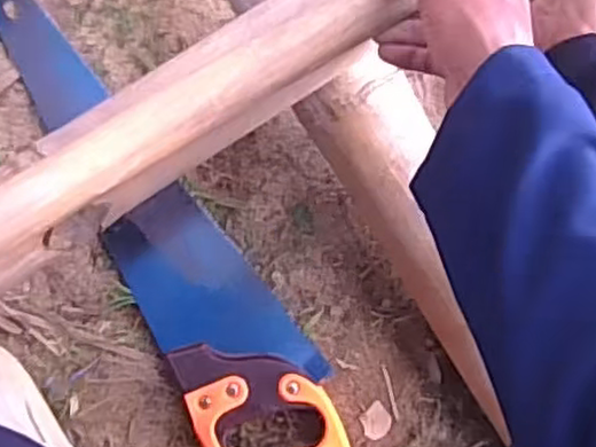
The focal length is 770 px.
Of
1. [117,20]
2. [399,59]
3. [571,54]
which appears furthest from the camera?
[117,20]

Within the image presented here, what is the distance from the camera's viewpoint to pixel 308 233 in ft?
2.368

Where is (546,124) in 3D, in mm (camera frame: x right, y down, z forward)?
(125, -50, 390)

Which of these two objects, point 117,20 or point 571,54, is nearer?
point 571,54

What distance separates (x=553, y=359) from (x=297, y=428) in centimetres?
38.0

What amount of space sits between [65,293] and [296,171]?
0.765 feet

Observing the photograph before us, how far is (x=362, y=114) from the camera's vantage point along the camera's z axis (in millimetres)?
603

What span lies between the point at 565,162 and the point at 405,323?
14.37 inches

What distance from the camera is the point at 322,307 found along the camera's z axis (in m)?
0.721

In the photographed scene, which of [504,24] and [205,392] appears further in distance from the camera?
[205,392]

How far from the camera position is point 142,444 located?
688 mm

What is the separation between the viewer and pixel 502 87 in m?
0.402

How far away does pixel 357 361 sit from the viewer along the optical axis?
72.3cm

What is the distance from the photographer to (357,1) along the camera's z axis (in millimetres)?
481

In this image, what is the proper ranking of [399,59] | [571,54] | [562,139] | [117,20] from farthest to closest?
[117,20], [571,54], [399,59], [562,139]

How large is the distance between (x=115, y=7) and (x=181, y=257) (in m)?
0.231

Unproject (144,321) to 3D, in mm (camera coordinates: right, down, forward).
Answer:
(-136, 87, 686)

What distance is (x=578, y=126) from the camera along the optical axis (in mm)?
393

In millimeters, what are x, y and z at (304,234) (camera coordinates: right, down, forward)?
(6, 10, 720)

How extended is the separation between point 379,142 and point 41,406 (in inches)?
13.92

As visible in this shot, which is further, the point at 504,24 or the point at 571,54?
the point at 571,54

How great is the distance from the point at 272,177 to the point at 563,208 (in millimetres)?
369

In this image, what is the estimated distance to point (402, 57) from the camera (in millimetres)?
510
